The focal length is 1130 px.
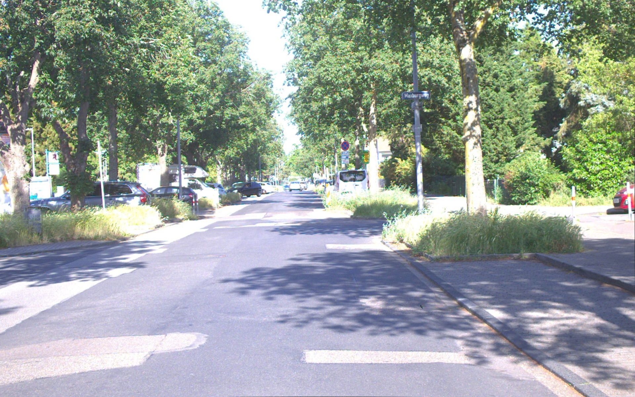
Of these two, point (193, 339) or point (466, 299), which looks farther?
point (466, 299)

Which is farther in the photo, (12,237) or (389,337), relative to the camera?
(12,237)

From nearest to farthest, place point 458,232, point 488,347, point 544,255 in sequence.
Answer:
point 488,347
point 544,255
point 458,232

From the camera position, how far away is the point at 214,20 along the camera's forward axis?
64.5m

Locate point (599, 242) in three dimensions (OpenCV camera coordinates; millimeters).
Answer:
(5296, 882, 21117)

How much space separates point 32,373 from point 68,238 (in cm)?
2190

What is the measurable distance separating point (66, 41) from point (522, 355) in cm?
2696

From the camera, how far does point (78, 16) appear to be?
31.9m

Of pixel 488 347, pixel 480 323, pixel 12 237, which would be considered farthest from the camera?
pixel 12 237

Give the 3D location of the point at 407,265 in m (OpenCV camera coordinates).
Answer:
(1.62, 1.23, 19.85)

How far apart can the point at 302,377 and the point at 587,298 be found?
5944 mm

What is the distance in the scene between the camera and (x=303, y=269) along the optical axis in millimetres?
18856

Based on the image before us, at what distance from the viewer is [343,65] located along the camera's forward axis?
4964 cm

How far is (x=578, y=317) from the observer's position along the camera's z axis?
39.5 ft

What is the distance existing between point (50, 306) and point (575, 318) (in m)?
6.81

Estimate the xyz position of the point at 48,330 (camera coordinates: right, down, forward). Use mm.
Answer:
(-2853, 1441, 12090)

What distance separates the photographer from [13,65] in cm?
3018

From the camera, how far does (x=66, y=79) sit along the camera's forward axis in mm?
34837

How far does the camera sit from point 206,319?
41.3ft

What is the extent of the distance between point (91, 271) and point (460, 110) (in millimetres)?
44860

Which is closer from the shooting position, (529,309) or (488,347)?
(488,347)

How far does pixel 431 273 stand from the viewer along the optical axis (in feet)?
60.3

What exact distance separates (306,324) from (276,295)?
2.83 meters
